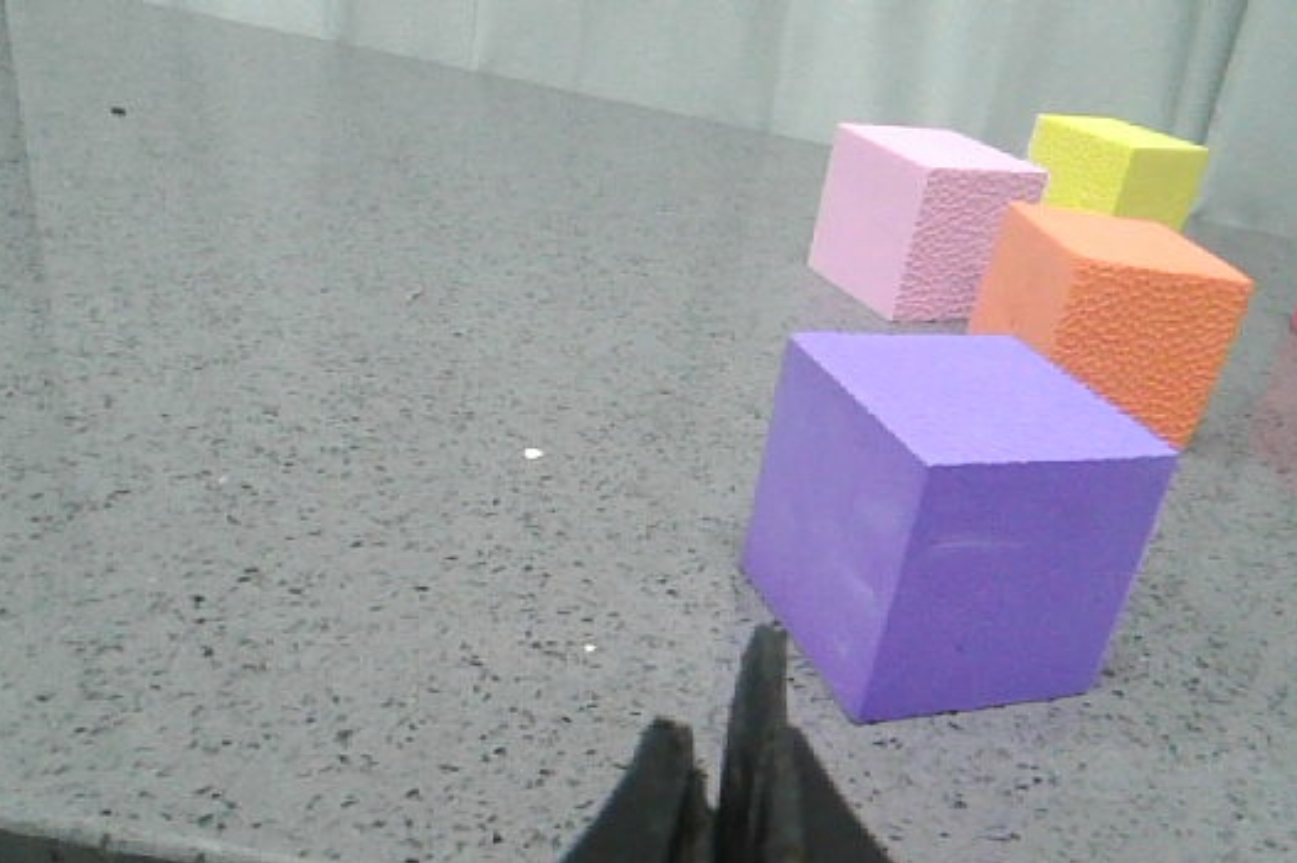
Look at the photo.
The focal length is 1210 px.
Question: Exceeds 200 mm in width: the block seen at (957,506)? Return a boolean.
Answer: false

